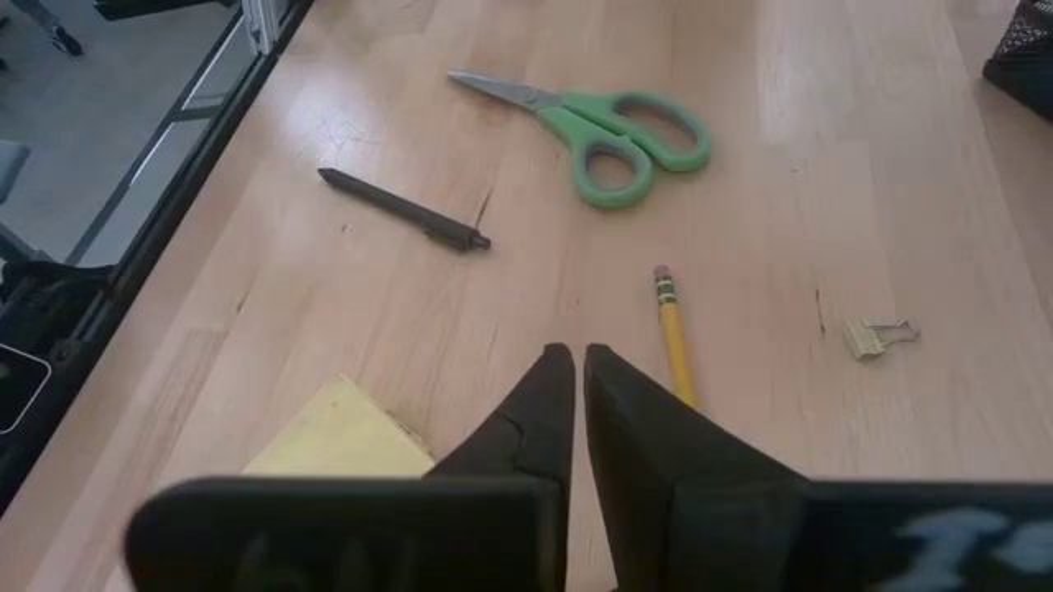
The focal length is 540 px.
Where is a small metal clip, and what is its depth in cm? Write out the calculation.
Position in the image: (867, 336)
Opposite edges: (846, 340), (915, 340)
Apparent size = 915 - 846 = 69 px
True size ≈ 2.5 cm
Distance = focal length * true size / apparent size = 540 * 2.5 / 69 = 19.6 cm
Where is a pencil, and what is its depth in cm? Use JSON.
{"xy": [663, 277], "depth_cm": 24.6}
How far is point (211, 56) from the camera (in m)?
2.302
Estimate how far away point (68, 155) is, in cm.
217.2
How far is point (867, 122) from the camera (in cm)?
26.5
